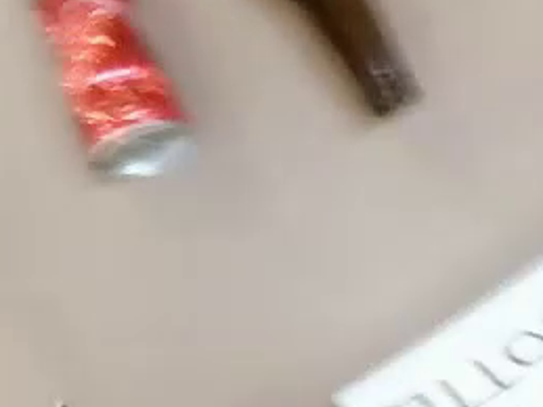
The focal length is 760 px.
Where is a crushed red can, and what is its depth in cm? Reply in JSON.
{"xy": [120, 93], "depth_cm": 34.2}
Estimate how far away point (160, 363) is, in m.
0.367
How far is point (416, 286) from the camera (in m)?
0.363
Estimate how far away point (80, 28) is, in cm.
35.3
